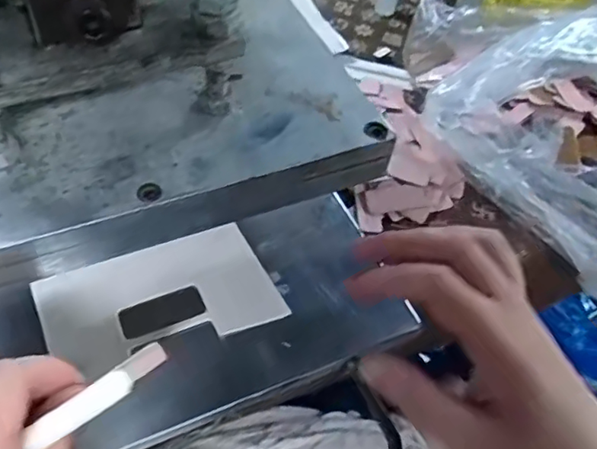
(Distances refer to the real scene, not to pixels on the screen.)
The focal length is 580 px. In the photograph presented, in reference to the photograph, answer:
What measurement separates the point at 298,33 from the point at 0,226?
0.211m

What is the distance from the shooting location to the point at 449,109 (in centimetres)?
49.3

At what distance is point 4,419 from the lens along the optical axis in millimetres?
218

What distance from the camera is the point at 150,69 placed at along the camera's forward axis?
0.267 meters

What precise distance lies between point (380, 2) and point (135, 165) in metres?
0.475

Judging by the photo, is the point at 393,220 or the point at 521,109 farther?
the point at 521,109

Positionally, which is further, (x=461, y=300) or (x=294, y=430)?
(x=294, y=430)

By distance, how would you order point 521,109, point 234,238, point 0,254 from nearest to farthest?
point 0,254 < point 234,238 < point 521,109

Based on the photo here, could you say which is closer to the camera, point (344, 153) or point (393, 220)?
point (344, 153)

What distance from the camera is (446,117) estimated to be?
0.498 m

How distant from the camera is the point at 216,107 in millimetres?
311

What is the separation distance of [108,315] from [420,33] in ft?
1.447

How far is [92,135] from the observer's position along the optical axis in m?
0.297

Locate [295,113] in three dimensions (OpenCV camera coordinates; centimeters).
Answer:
(-0.2, -6.2, 32.2)

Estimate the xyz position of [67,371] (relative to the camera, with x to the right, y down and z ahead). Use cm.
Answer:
(-10.7, 6.8, 26.0)

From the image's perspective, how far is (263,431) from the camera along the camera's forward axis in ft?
1.624

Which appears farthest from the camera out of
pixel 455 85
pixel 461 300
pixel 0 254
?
pixel 455 85

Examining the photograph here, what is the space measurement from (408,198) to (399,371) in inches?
9.38

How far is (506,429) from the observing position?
0.911ft

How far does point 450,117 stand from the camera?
0.496 m

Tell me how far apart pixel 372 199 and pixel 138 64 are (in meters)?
0.277

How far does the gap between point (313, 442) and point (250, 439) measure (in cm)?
5.9

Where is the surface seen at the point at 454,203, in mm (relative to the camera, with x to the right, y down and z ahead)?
(138, -18, 520)
